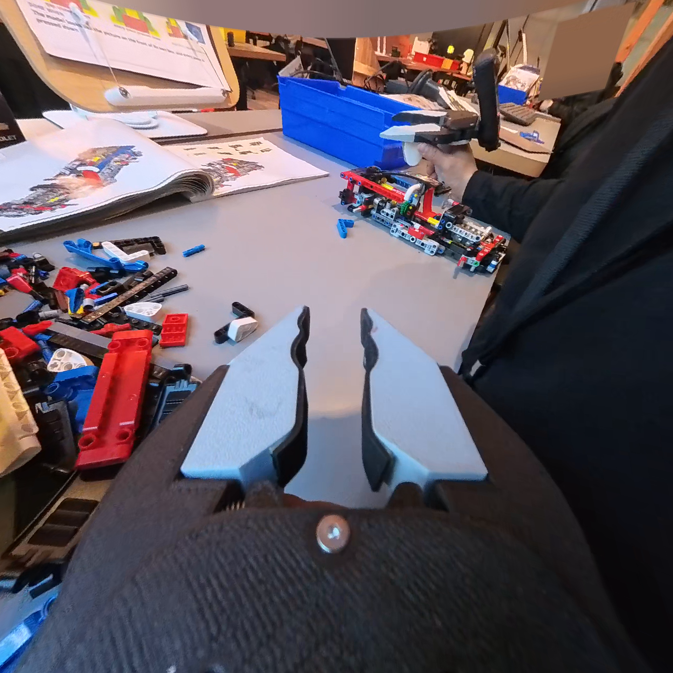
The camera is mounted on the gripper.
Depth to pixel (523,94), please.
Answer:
~201.6 centimetres
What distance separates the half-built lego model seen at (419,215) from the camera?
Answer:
~40.7 centimetres
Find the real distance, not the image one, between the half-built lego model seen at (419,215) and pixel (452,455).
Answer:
~40.7 centimetres
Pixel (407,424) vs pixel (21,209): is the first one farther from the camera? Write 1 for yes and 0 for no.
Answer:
0
